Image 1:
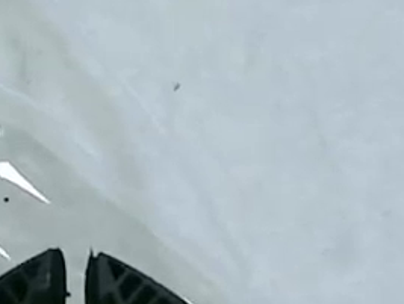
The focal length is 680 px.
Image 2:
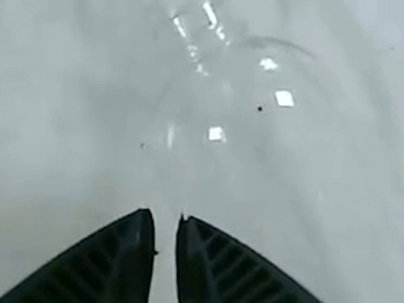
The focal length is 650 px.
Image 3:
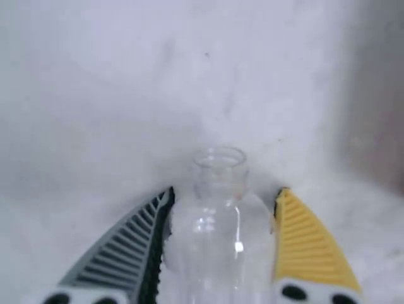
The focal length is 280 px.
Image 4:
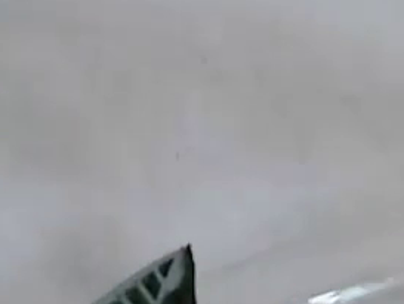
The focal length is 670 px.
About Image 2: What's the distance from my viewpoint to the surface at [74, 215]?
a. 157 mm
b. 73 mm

a.

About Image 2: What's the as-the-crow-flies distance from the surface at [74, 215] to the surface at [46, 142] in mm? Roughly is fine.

19 mm.

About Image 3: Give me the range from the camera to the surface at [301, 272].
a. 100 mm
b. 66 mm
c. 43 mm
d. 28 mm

a.

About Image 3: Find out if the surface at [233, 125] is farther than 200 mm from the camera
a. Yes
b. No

b.

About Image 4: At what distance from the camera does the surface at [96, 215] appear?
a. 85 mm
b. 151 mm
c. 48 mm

b.

